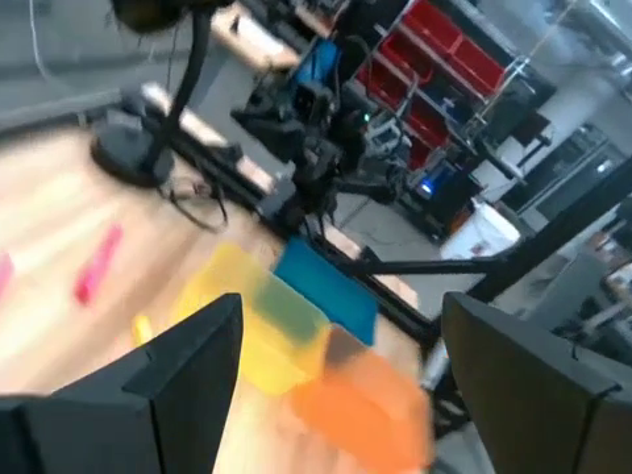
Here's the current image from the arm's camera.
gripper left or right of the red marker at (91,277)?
right

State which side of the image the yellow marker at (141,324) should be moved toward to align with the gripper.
right

